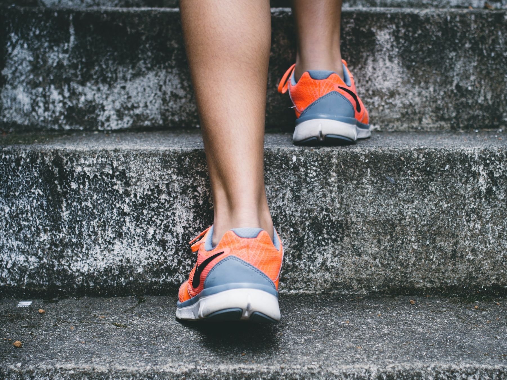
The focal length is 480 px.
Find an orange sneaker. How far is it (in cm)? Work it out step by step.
Pixel: (233, 277)
Opposite edges: (175, 313), (282, 246)
Apparent span = sqrt((282 - 175)^2 + (313 - 246)^2) = 126 px
Physical span: about 12.8 cm
Distance = focal length * physical span / apparent span = 480 * 12.8 / 126 = 48.8 cm
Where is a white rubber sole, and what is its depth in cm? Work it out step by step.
Pixel: (232, 305)
Opposite edges: (175, 309), (278, 303)
Apparent span = sqrt((278 - 175)^2 + (309 - 303)^2) = 103 px
Physical span: about 10.0 cm
Distance = focal length * physical span / apparent span = 480 * 10.0 / 103 = 46.6 cm
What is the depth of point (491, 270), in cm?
61.5
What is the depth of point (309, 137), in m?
0.633
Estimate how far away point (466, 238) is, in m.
0.613
